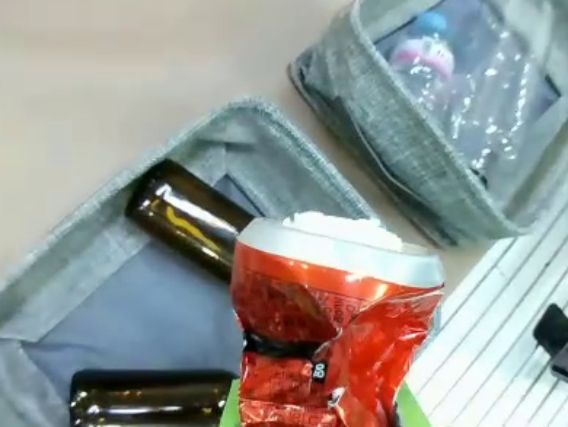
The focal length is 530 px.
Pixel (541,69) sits 20.5 inches from the camera.
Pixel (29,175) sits 15.3 inches from the camera.
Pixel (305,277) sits 4.9 inches from the camera.
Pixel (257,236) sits 5.2 inches from the camera.
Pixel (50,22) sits 16.5 inches from the camera.
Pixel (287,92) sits 17.8 inches from the camera.
